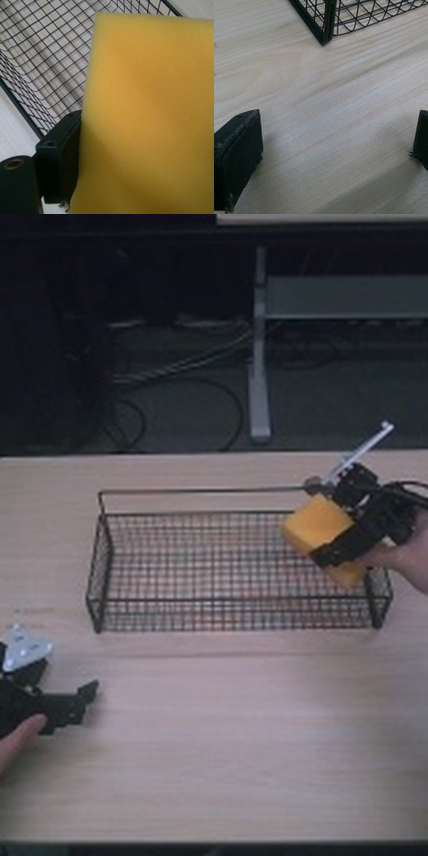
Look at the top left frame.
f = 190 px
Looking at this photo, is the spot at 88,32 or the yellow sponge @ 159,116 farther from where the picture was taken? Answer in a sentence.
For the spot at 88,32 versus the yellow sponge @ 159,116, the deeper object is the spot at 88,32.
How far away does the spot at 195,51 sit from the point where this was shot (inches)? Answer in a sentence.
The spot at 195,51 sits 3.1 in from the camera.
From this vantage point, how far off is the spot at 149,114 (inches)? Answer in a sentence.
From the viewpoint of this photo, the spot at 149,114 is 3.2 in away.
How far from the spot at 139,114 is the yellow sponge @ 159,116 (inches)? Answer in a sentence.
The distance of the yellow sponge @ 159,116 from the spot at 139,114 is about 0.3 in.
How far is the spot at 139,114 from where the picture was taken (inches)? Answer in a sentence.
The camera sees the spot at 139,114 at a depth of 3.2 in.
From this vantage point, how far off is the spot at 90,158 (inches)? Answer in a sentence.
The spot at 90,158 appears at a camera distance of 3.3 in.
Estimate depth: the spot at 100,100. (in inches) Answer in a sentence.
The spot at 100,100 appears at a camera distance of 3.3 in.
